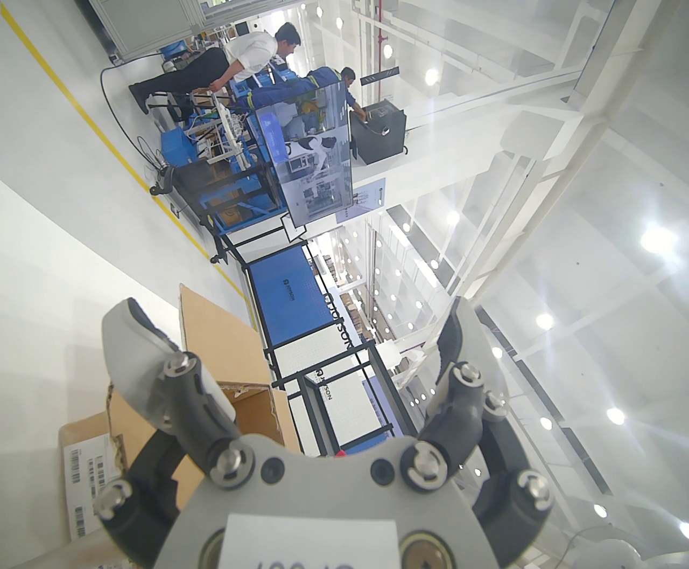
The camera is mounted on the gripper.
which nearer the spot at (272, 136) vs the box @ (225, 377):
box @ (225, 377)
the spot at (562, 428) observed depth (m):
7.26
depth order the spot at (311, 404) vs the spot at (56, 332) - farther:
spot at (311, 404)
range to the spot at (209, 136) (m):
3.14
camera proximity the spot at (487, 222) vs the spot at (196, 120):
spot at (196, 120)
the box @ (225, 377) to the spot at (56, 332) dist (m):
0.22
